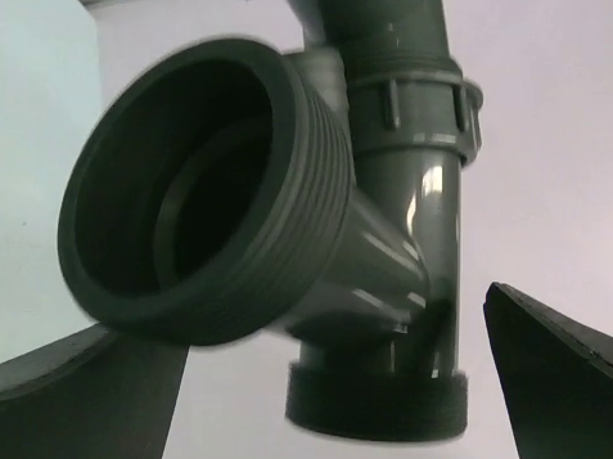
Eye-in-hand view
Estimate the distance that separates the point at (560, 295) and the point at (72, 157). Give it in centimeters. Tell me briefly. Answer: I get 70.2 cm.
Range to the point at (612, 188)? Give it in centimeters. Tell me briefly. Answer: Roughly 68.8 cm.
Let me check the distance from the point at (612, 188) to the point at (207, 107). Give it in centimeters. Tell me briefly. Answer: 73.6 cm
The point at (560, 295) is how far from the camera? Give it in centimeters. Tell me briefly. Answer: The camera is 67.0 cm from the point at (560, 295).
